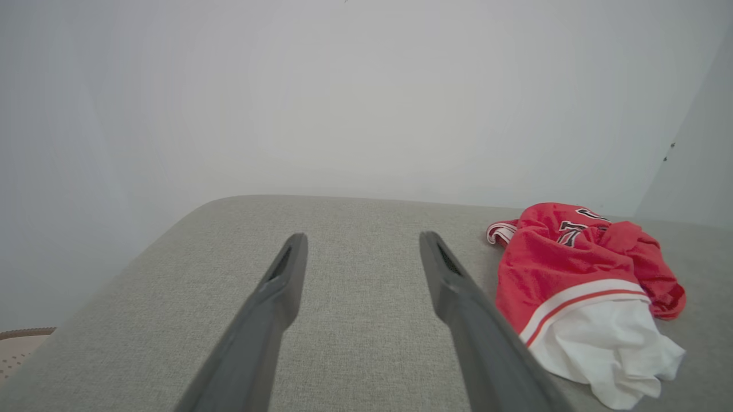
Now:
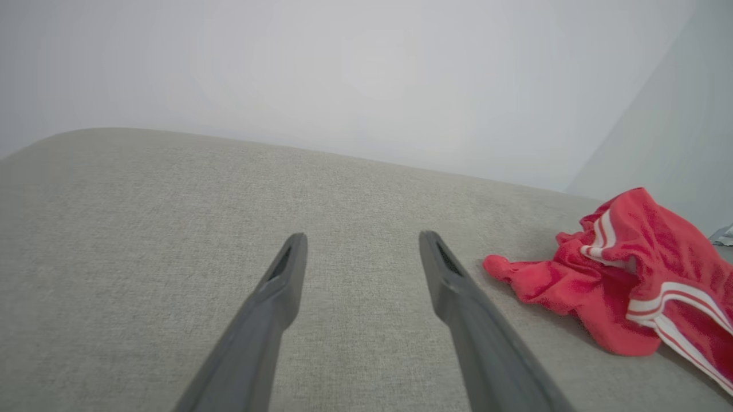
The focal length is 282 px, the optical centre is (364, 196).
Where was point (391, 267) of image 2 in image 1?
hidden
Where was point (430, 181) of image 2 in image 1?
[477, 213]
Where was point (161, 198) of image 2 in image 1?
[286, 237]
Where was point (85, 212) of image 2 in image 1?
[243, 247]
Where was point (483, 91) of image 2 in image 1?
[524, 133]
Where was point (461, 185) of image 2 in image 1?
[506, 215]
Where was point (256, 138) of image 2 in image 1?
[336, 194]
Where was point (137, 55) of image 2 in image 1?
[257, 144]
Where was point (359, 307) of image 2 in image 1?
[423, 300]
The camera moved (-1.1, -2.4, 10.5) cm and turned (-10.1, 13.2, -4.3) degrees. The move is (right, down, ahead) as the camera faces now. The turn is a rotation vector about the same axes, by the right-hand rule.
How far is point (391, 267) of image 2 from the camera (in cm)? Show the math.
In image 1: hidden, so can't triangulate
Depth by eye ≈ 22.7 cm
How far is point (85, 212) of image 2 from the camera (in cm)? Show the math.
In image 1: (243, 247)
Lens distortion: too large to triangulate
Depth by eye ≈ 22.7 cm
